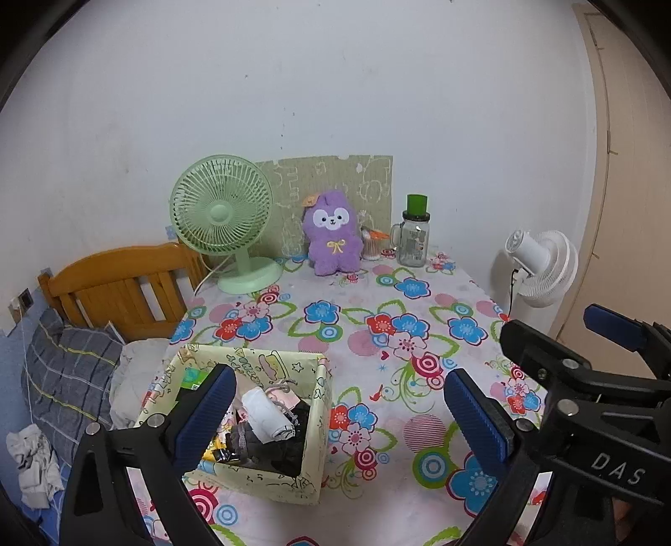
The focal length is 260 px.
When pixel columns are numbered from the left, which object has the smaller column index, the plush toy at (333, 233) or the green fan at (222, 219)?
the green fan
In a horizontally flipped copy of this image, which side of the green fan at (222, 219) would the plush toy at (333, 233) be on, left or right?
left
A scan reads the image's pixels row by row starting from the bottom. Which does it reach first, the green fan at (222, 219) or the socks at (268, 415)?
the socks
